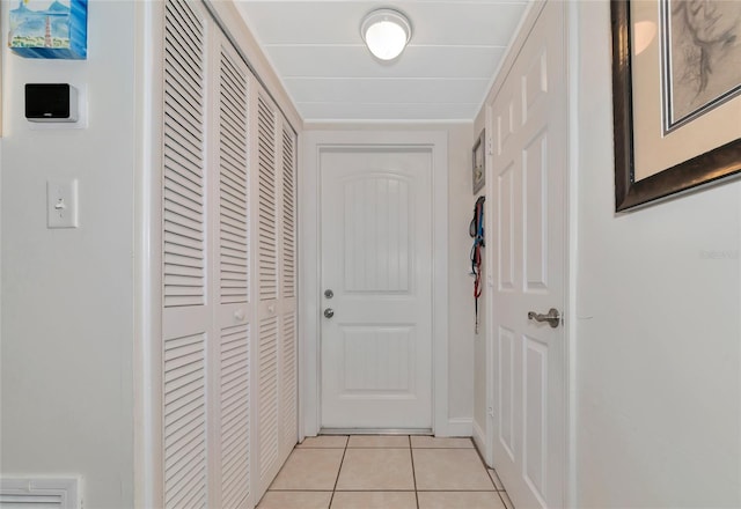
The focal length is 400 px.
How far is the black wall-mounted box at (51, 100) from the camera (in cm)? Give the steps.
Endpoints: (24, 102), (78, 102)
True span ~ 12.4 cm
Span in the image = 78 - 24 = 54 px
Distance from the camera = focal length * true span / span in the image = 400 * 12.4 / 54 = 91.9 cm
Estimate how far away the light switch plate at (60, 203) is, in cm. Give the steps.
Endpoints: (62, 179), (62, 228)
True span ~ 11.7 cm
Span in the image = 228 - 179 = 49 px
Distance from the camera = focal length * true span / span in the image = 400 * 11.7 / 49 = 95.5 cm
